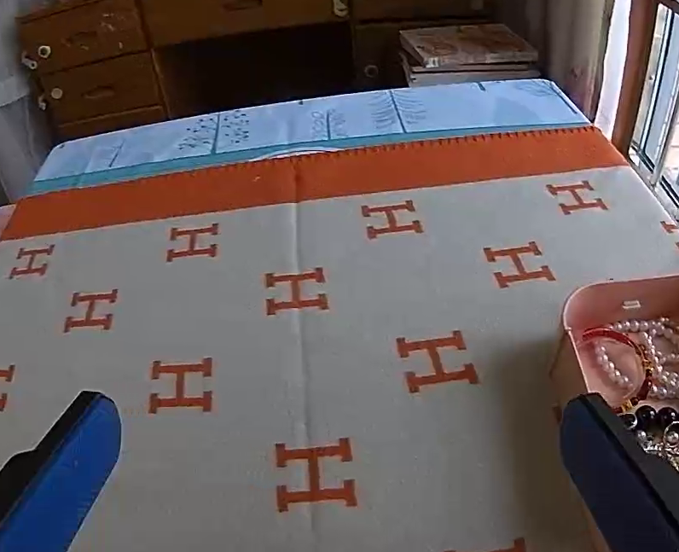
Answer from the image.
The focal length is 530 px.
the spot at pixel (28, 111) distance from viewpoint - 1.24 meters
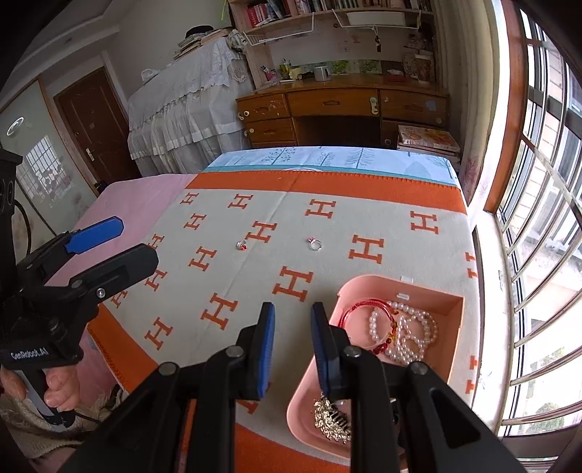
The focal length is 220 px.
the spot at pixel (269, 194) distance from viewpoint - 0.44 meters
